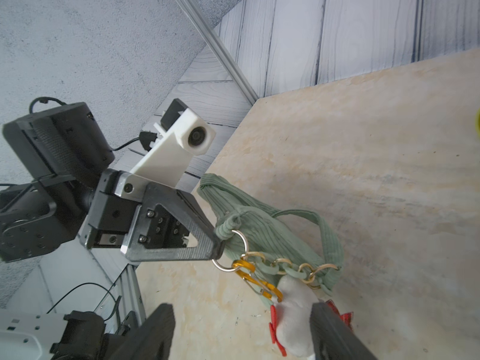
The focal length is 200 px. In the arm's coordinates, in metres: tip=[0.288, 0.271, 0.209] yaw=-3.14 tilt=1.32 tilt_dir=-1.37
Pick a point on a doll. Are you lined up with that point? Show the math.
Doll: pixel (294, 315)
Spot straight below the gripper: (306, 338)
Error right in the picture ≈ -0.005 m
Error up in the picture ≈ 0.013 m
Picture right, in the arm's axes = (cos(yaw), sin(yaw)) = (cos(-3.14), sin(-3.14)) = (-1.000, -0.002)
Picture up, in the arm's axes = (-sin(yaw), cos(yaw)) = (0.002, -1.000)
Move = error right · picture right + error up · picture up = -0.005 · (-1.000, -0.002) + 0.013 · (0.002, -1.000) = (0.005, -0.013) m
New position = tip + move = (0.288, 0.271) + (0.005, -0.013) = (0.293, 0.258) m
Length of the move = √(0.005² + (-0.013)²) = 0.014 m
Lined up (within 0.02 m)? 0.014 < 0.02, so yes
